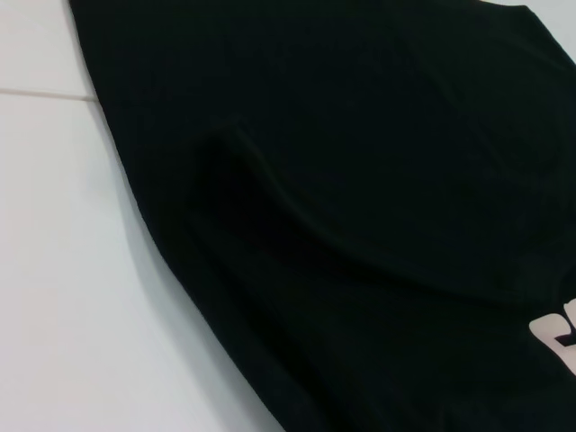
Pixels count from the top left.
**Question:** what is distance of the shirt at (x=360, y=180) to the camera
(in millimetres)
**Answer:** Around 321 mm

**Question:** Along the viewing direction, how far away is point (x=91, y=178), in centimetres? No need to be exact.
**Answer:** Around 25 cm

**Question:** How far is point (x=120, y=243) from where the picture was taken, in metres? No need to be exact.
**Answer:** Around 0.23 m

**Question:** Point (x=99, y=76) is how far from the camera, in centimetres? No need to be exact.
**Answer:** Around 29 cm

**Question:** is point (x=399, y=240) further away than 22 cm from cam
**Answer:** Yes

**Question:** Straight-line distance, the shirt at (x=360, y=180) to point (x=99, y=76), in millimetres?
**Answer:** Around 154 mm

